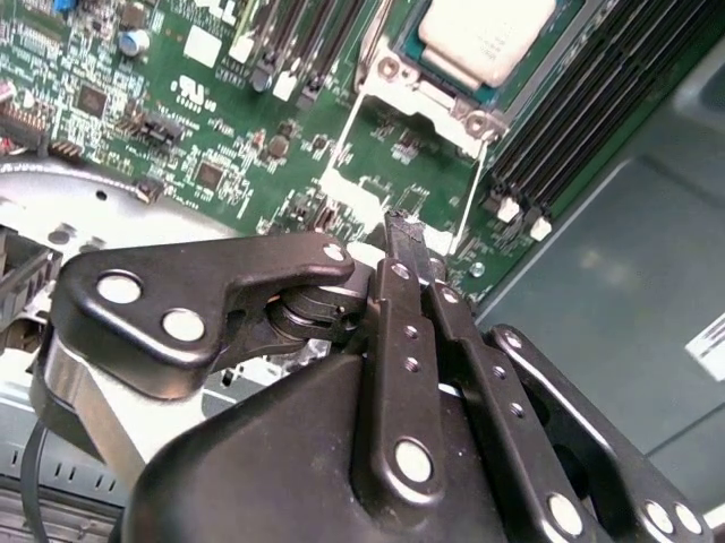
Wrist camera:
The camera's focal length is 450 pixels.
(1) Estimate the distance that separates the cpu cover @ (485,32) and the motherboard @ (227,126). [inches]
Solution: 4.6 in
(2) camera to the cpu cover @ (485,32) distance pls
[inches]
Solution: 7.0 in
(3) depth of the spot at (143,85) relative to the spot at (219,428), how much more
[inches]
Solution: 5.3 in
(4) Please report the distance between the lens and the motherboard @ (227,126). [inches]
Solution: 8.1 in
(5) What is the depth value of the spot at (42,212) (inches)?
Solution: 9.6 in
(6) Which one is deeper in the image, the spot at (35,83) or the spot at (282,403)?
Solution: the spot at (35,83)
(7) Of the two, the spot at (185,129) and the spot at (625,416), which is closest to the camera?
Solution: the spot at (625,416)
